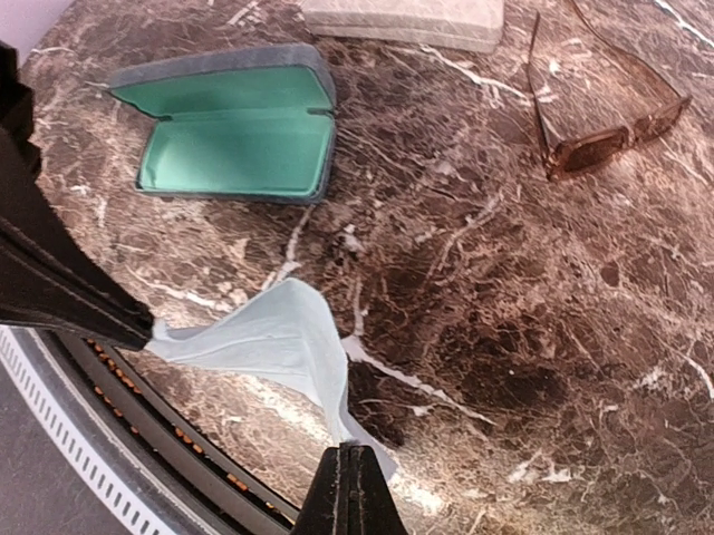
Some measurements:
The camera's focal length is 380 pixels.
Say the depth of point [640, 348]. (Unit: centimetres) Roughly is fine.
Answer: 20 centimetres
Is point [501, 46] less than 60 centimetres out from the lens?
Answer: Yes
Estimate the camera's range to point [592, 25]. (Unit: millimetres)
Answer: 248 millimetres
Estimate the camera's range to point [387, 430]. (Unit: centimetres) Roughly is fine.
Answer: 22 centimetres
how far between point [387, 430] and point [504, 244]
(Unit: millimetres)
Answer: 137 millimetres
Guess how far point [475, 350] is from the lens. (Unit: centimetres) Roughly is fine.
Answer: 22 centimetres
